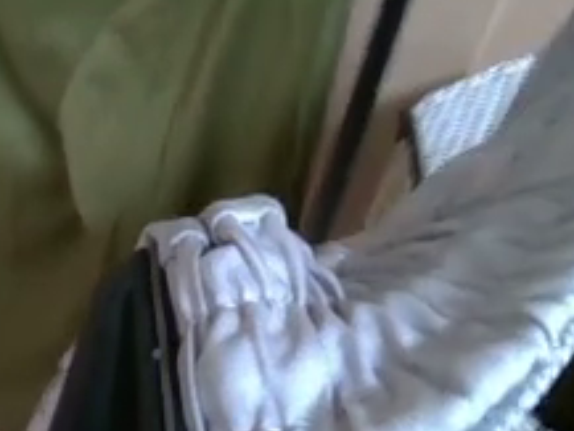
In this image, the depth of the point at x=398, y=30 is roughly 27.8 in.
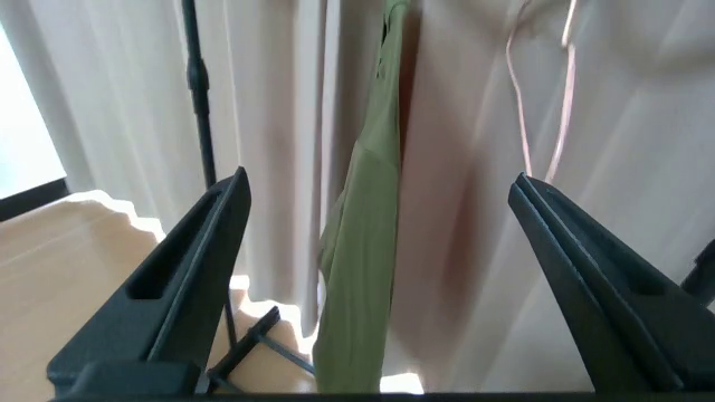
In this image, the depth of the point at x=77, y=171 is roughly 47.0 in.
